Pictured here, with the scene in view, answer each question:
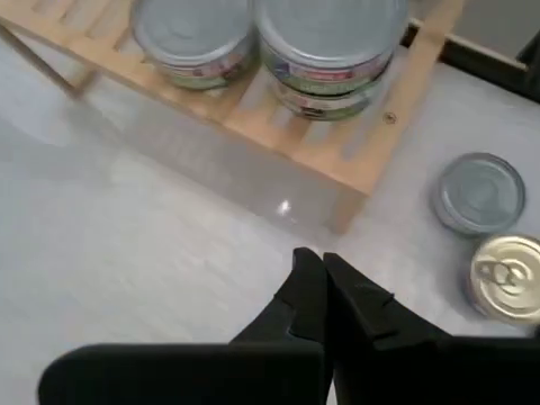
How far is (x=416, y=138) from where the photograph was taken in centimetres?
41.8

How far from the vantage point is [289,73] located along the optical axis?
0.669ft

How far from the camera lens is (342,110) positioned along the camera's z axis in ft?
0.745

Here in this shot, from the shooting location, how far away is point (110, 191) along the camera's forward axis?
16.99 inches

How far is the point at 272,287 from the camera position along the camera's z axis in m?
0.389

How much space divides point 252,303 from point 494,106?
14.43 inches

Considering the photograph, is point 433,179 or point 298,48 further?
point 433,179

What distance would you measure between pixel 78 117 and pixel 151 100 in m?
0.093

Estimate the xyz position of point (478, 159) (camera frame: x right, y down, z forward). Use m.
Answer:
(0.226, -0.047, 0.378)

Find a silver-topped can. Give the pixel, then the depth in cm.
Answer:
(476,194), 36.4 cm

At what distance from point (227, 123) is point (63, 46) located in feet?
0.499

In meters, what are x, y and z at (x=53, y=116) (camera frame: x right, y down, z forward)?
(-0.271, -0.108, 0.464)

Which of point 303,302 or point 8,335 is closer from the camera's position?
point 303,302

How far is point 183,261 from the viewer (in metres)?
0.403

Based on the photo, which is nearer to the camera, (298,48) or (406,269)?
(298,48)

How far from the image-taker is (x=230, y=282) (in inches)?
15.48

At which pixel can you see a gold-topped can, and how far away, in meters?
(518,277), 0.324 meters

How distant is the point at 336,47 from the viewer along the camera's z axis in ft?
0.626

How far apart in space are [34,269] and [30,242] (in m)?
0.032
